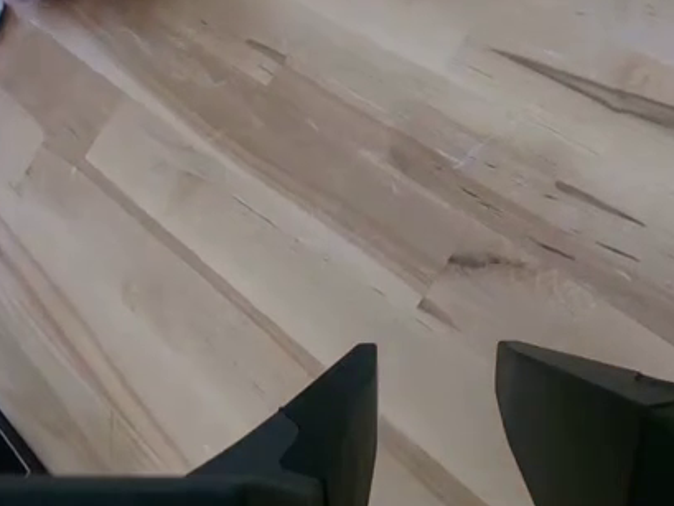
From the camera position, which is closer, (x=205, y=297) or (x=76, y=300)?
(x=205, y=297)

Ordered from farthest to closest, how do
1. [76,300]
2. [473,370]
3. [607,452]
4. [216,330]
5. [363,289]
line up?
[76,300] > [216,330] > [363,289] > [473,370] > [607,452]

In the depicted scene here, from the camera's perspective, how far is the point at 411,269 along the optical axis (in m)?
0.223

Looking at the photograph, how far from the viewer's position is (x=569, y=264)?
0.196 m

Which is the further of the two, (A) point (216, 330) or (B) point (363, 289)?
(A) point (216, 330)

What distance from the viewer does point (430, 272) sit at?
0.719 ft

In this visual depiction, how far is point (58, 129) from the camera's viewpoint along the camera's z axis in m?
0.328

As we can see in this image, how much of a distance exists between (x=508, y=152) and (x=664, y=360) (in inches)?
3.87

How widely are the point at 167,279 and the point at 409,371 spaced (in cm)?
13.5

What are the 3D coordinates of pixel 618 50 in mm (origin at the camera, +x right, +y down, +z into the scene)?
(111, -80, 201)

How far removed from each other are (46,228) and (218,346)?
13.8 centimetres

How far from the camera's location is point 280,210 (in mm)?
255

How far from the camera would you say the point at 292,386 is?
238 mm

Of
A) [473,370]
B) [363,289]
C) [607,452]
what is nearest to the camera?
[607,452]

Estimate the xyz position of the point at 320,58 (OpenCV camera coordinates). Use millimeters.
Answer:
(-7, -93, 259)

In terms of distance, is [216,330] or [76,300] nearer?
[216,330]

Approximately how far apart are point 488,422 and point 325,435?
15.3cm

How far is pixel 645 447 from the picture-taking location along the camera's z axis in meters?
0.057

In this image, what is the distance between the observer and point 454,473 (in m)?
0.202

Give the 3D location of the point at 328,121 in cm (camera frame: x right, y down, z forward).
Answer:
(-0.3, -6.1, 25.1)

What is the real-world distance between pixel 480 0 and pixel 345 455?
0.723 feet

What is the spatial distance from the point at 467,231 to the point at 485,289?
0.082 feet

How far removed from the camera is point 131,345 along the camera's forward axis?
0.280 metres
